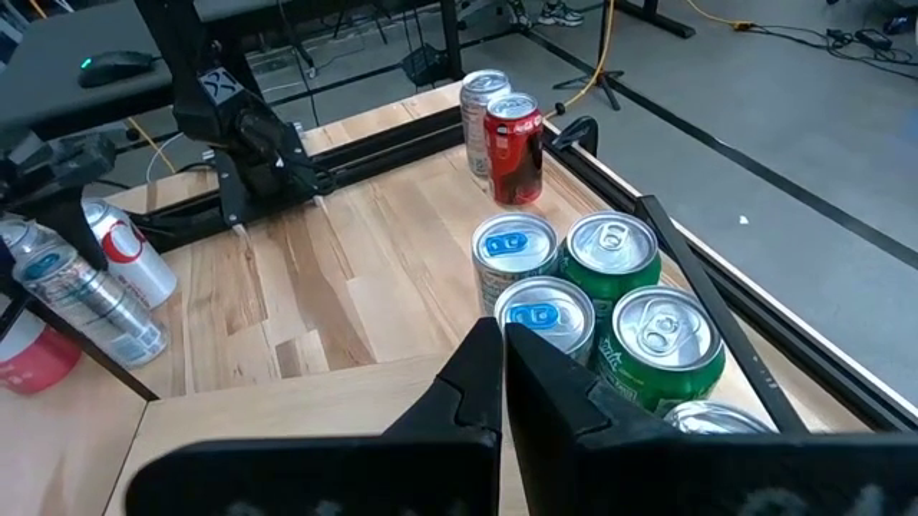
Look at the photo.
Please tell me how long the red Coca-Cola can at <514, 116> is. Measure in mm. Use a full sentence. Based on the photo, the length of the red Coca-Cola can at <514, 116> is estimated at 128 millimeters.
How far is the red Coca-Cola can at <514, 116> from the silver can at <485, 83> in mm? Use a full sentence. The segment joining the red Coca-Cola can at <514, 116> and the silver can at <485, 83> has a length of 85 millimeters.
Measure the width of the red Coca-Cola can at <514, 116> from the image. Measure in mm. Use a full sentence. The real-world width of the red Coca-Cola can at <514, 116> is close to 61 millimeters.
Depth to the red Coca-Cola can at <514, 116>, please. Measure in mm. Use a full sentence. Along the camera's viewing axis, the red Coca-Cola can at <514, 116> is 501 millimeters out.
